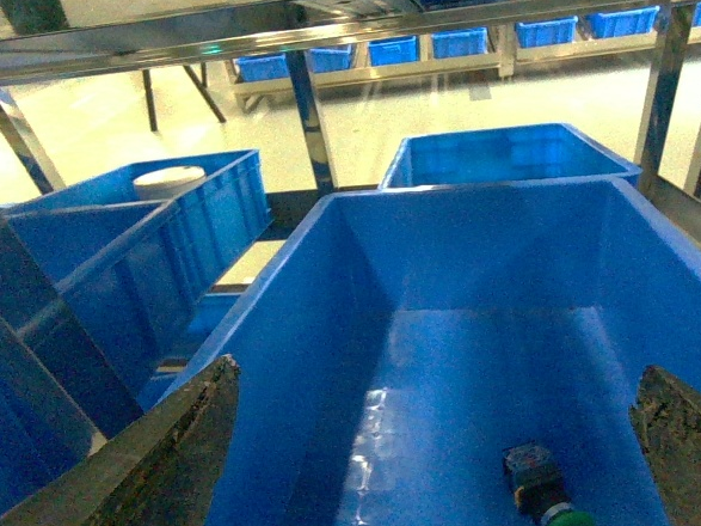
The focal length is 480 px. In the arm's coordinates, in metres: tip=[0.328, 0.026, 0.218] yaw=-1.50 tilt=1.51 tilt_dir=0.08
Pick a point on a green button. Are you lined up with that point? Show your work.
Green button: at (549, 496)
Where the gripper would land if lowered vertically: below the picture
Gap right in the picture ≈ 0.065 m
Gap up in the picture ≈ 0.127 m
Picture right, in the arm's axes = (cos(yaw), sin(yaw)) = (cos(-1.50), sin(-1.50)) = (0.071, -0.997)
Picture up, in the arm's axes = (-sin(yaw), cos(yaw)) = (0.997, 0.071)
Move = gap right · picture right + gap up · picture up = 0.065 · (0.071, -0.997) + 0.127 · (0.997, 0.071) = (0.131, -0.056) m
Target = tip + move = (0.328, 0.026) + (0.131, -0.056) = (0.459, -0.030) m
Length of the move = √(0.131² + (-0.056)²) = 0.142 m
Lined up (within 0.02 m)? 0.142 ≥ 0.02, so no
